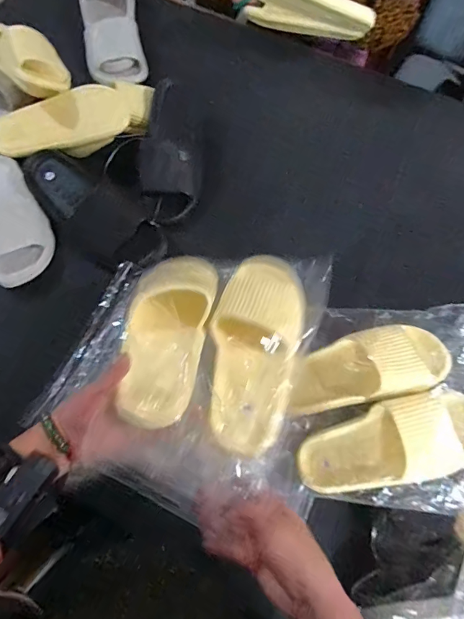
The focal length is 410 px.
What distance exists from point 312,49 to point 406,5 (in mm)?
238

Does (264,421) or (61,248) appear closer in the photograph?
(264,421)

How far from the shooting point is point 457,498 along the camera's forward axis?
51.8 centimetres

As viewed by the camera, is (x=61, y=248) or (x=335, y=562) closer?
(x=335, y=562)

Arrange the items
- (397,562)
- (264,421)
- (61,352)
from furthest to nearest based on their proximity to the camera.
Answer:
(61,352) → (397,562) → (264,421)

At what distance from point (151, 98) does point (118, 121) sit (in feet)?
0.32

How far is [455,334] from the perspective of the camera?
579mm

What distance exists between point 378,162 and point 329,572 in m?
0.76

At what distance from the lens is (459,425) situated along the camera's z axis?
0.54 metres

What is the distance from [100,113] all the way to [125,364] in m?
0.50

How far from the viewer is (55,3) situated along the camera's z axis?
1.10 meters

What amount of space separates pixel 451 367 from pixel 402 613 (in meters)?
0.30

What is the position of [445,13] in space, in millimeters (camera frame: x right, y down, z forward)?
(670, -928, 1249)

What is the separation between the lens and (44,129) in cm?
71.4

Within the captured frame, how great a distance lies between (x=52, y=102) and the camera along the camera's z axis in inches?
28.53

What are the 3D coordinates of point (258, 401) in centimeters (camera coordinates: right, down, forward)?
(3.1, 10.5, 48.4)

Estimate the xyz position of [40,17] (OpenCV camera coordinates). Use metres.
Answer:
(-0.534, -0.816, 1.102)

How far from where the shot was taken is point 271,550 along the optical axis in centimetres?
38.3

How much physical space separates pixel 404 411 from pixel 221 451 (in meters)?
0.26

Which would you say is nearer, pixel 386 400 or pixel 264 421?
pixel 264 421

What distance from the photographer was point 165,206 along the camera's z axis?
714mm

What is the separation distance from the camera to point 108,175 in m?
0.68

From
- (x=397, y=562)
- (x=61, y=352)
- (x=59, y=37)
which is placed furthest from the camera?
(x=59, y=37)
